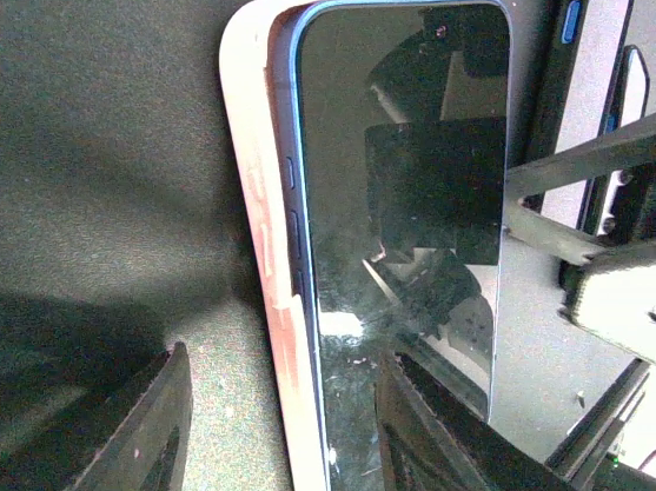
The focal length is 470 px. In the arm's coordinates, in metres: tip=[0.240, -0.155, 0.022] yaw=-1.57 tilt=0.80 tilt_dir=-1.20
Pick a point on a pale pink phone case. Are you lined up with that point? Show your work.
Pale pink phone case: pixel (257, 166)
Going straight down, the gripper lands at: (233, 349)
Offset right in the image ≈ 0.002 m
Offset up in the image ≈ 0.043 m
Image right, in the arm's axes = (cos(yaw), sin(yaw)) = (cos(-1.57), sin(-1.57)) = (0.001, -1.000)
Image up, in the arm's axes = (-sin(yaw), cos(yaw)) = (1.000, 0.001)
Move = offset right × image right + offset up × image up = 0.002 × (0.001, -1.000) + 0.043 × (1.000, 0.001) = (0.043, -0.002) m
Goal = tip + move = (0.240, -0.155) + (0.043, -0.002) = (0.283, -0.157) m
Length of the move = √(0.043² + (-0.002)²) = 0.043 m
Lined up (within 0.02 m)? 0.043 ≥ 0.02, so no
